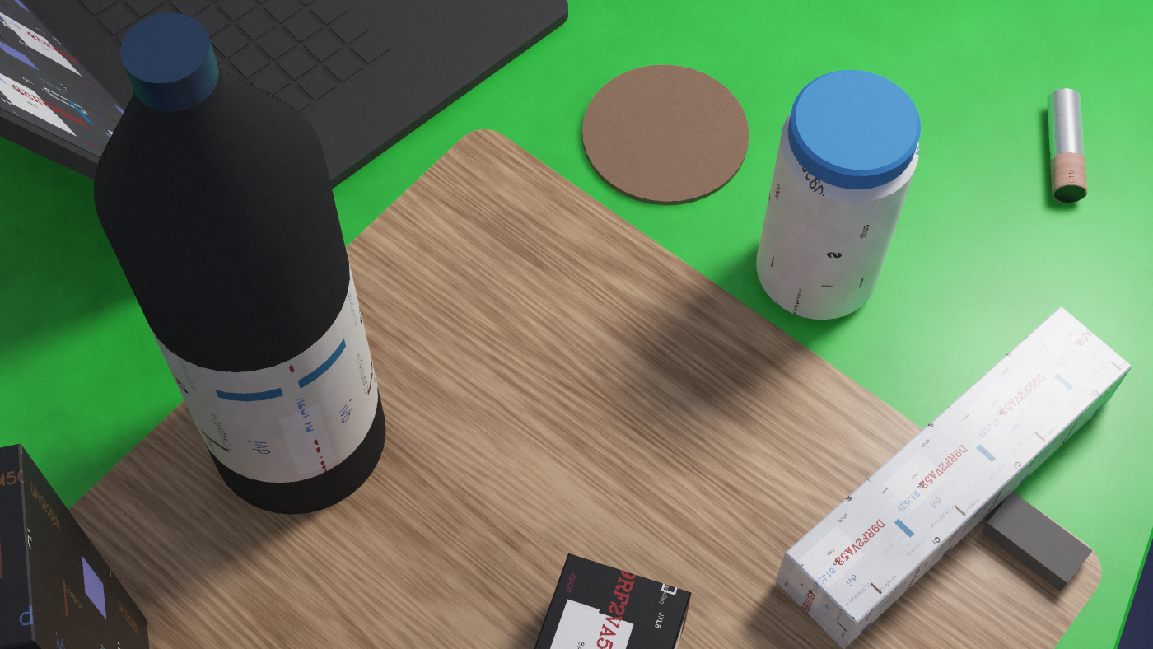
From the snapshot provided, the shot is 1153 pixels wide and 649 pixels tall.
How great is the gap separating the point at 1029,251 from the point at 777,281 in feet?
0.484

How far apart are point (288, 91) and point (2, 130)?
251 mm

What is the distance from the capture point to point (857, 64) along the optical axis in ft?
3.068

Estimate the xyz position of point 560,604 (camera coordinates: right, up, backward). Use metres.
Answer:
(-0.007, -0.127, -0.732)

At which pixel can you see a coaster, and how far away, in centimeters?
[665, 134], 90.6 centimeters

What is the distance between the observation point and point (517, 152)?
2.964ft

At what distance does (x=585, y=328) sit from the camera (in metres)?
0.850

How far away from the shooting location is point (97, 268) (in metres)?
0.868

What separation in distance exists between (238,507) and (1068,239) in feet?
1.517

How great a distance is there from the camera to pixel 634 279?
0.865 metres

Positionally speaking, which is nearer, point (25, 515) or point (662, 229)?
point (25, 515)

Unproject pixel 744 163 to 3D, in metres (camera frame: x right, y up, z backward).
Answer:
(0.094, 0.090, -0.902)

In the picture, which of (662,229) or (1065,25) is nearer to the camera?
(662,229)

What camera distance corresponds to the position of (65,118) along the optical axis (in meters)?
0.759

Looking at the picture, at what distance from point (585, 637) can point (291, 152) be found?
0.263 meters

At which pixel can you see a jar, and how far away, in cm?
(837,193), 74.9 cm

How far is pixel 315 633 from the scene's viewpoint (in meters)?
0.771

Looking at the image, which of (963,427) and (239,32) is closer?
(963,427)

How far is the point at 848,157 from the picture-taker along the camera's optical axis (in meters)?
0.737
